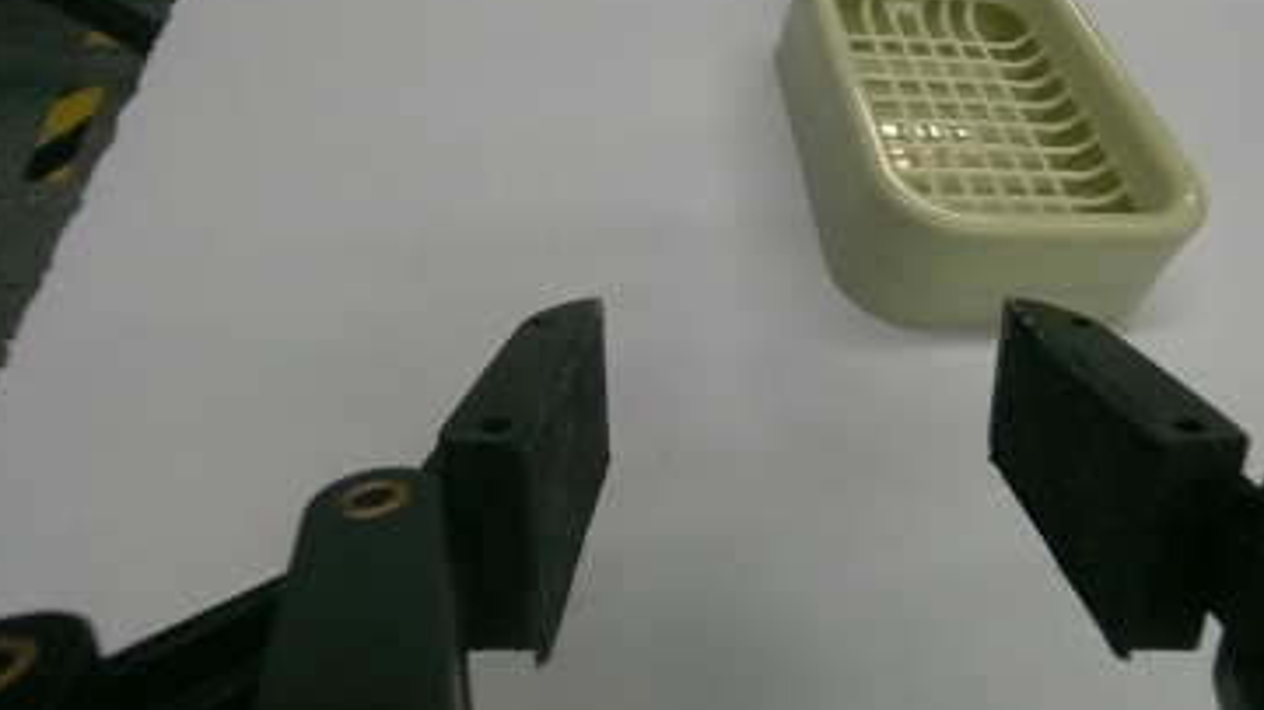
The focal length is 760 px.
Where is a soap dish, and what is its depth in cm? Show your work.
Position in the image: (985, 127)
Edge pixels: (796, 134), (1171, 134)
Size in the image = 1171 - 796 = 375 px
True size: about 9.5 cm
Distance = focal length * true size / size in the image = 760 * 9.5 / 375 = 19.3 cm
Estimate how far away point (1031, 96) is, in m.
0.22
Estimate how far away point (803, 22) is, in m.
0.21
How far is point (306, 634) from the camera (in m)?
0.05
